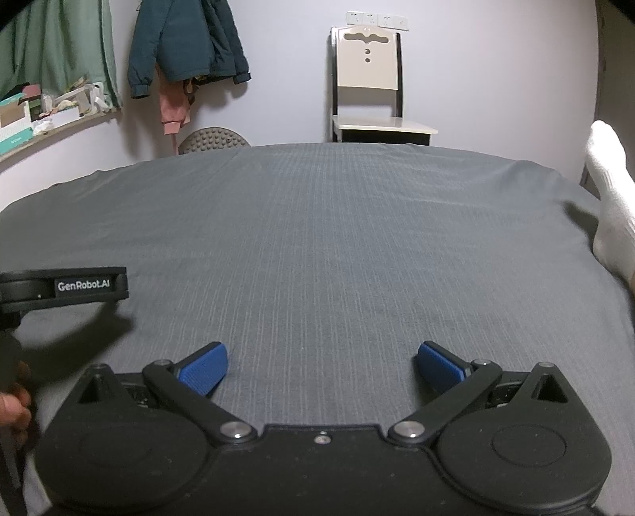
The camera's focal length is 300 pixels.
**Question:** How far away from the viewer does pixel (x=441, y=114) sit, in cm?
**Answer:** 139.1

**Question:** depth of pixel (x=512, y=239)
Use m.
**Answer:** 0.243

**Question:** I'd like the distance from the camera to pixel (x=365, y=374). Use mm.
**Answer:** 141

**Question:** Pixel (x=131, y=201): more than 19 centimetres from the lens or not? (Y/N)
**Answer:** Y.

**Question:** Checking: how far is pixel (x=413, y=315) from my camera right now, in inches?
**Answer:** 6.8

